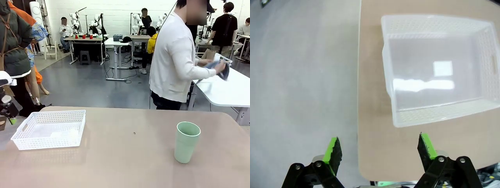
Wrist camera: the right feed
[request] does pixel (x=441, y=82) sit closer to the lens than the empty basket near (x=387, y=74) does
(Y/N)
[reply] N
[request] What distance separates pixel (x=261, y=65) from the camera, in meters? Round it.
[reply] 1.14
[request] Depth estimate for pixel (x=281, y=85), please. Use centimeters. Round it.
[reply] 117
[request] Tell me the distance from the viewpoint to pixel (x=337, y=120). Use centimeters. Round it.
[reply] 120
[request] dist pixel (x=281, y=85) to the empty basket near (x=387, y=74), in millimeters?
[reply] 1309
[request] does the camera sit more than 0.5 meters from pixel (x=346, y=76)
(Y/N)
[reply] Y
